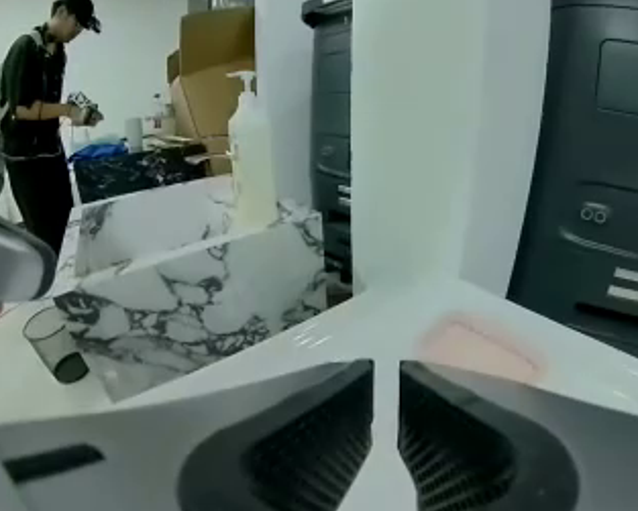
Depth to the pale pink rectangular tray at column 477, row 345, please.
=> Around 11.3 inches.
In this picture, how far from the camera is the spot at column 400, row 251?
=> Around 17.3 inches.
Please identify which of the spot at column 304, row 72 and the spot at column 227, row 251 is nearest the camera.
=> The spot at column 227, row 251.
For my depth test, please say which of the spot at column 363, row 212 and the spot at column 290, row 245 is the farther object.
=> The spot at column 290, row 245.
